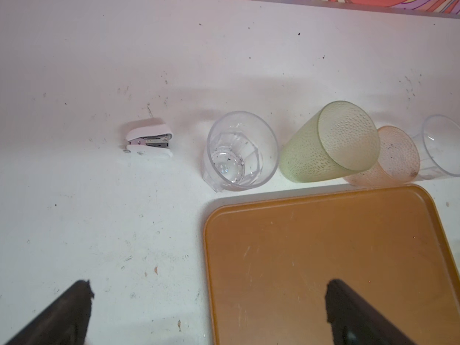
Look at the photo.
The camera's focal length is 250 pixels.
**Question:** Would the gripper have to move left or right to meet the orange-brown rectangular tray located at (369, 238)?
**Answer:** right

**Question:** How far does the hand need to go straight ahead to be even with the orange-brown rectangular tray located at (369, 238) in centimetres?
**Answer:** 21.1 cm

